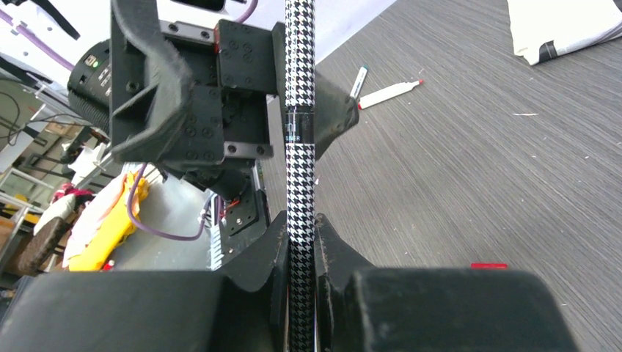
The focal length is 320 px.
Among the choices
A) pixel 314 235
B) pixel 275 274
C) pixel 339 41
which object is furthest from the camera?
pixel 339 41

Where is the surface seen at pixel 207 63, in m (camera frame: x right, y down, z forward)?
(-0.068, -0.079, 0.215)

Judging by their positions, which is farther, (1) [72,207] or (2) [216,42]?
(1) [72,207]

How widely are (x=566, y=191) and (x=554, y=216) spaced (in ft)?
0.094

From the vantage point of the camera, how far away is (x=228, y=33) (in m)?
0.211

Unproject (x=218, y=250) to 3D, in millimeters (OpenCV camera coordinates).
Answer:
(-159, 126, 566)

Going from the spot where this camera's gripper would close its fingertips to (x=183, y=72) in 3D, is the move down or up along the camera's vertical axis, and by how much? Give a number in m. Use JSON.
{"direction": "up", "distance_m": 0.058}

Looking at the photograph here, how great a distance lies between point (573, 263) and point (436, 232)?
120 millimetres

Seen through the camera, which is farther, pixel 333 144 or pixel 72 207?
pixel 72 207

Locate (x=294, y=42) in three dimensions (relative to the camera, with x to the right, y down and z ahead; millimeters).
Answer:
(-4, -44, 100)

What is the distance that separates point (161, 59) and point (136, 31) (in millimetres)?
37

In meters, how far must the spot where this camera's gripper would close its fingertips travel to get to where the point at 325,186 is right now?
0.352

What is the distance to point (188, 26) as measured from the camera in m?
0.206

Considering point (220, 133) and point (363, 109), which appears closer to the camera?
point (220, 133)

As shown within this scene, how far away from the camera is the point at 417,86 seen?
49.5cm

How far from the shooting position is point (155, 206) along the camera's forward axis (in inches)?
32.22

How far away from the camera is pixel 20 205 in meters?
3.685

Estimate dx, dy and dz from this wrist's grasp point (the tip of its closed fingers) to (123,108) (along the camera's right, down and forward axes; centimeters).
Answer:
(-8.8, -5.4, 0.7)

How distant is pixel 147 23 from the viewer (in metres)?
0.161

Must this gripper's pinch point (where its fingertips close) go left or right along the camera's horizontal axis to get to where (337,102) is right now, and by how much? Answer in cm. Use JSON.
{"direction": "right", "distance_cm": 1.8}

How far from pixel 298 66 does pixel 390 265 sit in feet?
1.034

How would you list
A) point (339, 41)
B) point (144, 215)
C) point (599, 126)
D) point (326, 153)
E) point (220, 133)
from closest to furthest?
point (220, 133) → point (599, 126) → point (326, 153) → point (339, 41) → point (144, 215)

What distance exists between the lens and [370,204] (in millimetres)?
430

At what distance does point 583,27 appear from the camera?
0.358 m

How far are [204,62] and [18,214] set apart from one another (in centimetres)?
465.8

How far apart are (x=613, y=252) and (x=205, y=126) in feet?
1.101

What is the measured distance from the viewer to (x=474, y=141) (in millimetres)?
388
